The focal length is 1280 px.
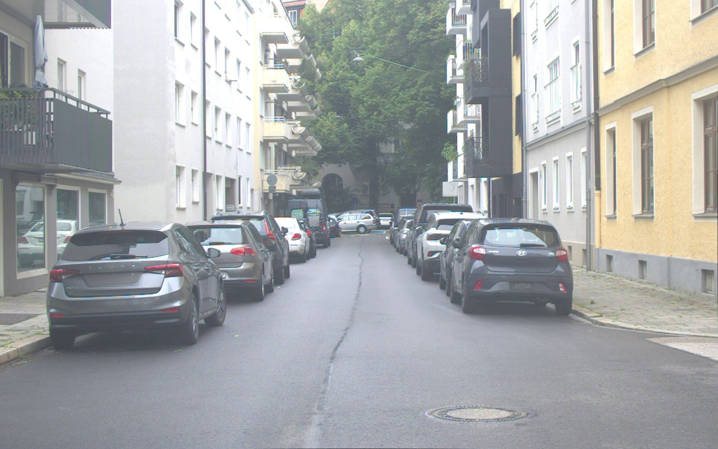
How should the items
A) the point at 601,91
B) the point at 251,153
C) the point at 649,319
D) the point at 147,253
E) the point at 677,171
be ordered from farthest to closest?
the point at 251,153
the point at 601,91
the point at 677,171
the point at 649,319
the point at 147,253

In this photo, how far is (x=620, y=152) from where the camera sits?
97.5 ft

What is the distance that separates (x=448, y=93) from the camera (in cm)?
7807

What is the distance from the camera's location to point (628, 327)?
17.3 metres

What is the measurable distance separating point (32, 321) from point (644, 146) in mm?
13789

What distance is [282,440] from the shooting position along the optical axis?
8351mm

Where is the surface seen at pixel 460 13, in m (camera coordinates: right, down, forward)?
(5.51, -10.91, 68.10)

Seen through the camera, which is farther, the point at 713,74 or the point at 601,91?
the point at 601,91

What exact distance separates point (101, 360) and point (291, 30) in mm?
56862

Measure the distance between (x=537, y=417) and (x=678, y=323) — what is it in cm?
903

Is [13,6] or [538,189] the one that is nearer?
[13,6]

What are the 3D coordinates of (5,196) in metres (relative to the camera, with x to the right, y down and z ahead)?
(-6.07, -0.39, 22.18)

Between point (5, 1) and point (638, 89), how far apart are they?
13383 mm

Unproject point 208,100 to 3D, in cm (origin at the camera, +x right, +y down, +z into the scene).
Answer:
(-555, -443, 4792)

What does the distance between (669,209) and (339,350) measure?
1219cm

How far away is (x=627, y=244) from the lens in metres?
28.7

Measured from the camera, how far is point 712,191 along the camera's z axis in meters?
21.9

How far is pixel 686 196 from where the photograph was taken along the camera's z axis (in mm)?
23269

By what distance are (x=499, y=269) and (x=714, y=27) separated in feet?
18.9

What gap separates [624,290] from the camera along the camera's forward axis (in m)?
24.2

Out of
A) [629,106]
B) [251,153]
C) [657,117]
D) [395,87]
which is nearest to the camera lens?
[657,117]

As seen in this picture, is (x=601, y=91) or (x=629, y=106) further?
(x=601, y=91)

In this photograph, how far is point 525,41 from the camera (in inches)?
1853
